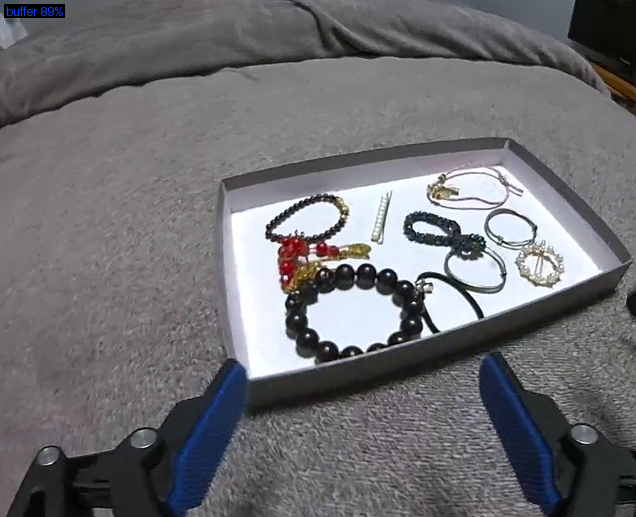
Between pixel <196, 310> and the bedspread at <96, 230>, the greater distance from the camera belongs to the bedspread at <96, 230>.
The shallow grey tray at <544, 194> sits 0.300 m from the camera.
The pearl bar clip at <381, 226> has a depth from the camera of 0.292 m.
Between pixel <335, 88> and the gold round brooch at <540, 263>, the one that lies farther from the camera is pixel <335, 88>.
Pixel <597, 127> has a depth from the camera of 0.458 m.
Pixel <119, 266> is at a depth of 0.277 m.
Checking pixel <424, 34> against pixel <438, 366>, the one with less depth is pixel <438, 366>.
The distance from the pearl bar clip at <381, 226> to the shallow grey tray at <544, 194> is 0.167 m.
